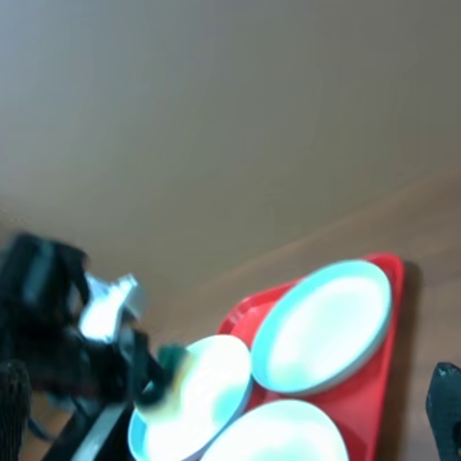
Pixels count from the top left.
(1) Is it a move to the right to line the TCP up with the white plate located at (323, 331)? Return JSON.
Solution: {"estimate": true}
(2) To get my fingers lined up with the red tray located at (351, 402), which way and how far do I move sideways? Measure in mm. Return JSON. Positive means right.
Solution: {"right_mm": 107}
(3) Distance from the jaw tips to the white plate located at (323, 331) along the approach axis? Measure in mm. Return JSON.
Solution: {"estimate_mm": 308}
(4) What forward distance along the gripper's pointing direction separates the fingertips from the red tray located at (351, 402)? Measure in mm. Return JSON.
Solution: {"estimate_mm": 199}
